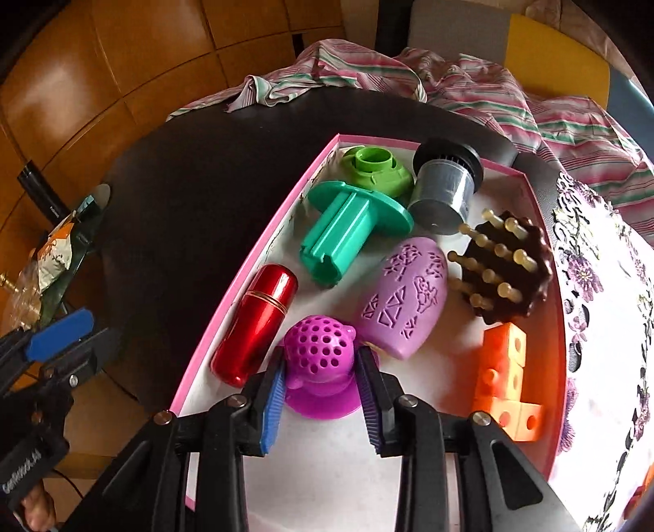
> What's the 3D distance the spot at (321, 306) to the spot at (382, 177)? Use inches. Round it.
The vector from the spot at (321, 306) to the spot at (382, 177) has a length of 4 inches.
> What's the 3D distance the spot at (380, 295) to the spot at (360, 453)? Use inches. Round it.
The vector from the spot at (380, 295) to the spot at (360, 453) has a length of 3 inches.
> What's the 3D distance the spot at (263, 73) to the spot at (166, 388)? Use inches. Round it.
The vector from the spot at (263, 73) to the spot at (166, 388) has a length of 45 inches.
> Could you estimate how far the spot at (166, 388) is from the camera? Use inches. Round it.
The spot at (166, 388) has a depth from the camera of 6 inches.
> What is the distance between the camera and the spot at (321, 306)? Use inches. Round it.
The spot at (321, 306) is at a depth of 6 inches.
